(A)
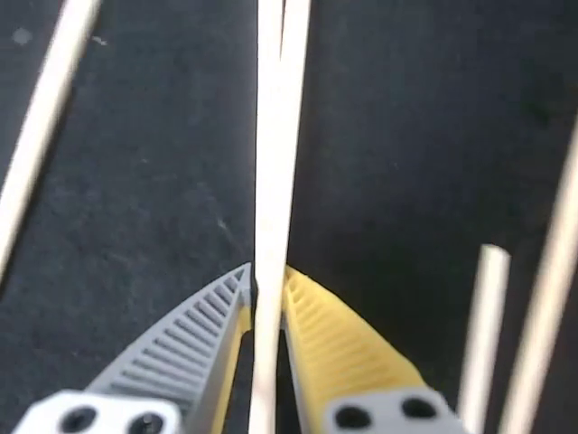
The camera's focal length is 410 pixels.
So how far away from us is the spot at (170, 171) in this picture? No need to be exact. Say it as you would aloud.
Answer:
Twelve centimetres
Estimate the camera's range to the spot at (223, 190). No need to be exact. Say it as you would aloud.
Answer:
Twelve centimetres
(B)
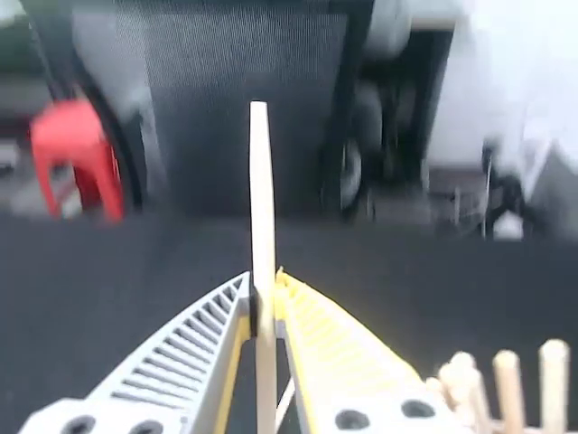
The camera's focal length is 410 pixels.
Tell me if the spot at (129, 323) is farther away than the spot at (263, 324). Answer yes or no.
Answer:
Yes
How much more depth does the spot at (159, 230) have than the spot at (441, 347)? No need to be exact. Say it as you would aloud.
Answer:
Twelve centimetres
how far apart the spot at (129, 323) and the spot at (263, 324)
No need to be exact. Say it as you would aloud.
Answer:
Twenty-seven centimetres
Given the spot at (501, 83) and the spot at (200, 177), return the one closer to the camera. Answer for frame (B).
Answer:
The spot at (200, 177)
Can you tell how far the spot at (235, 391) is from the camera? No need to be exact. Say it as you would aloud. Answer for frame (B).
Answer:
Thirty-one centimetres
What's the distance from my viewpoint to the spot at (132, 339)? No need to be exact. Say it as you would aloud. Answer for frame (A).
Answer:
Thirteen centimetres
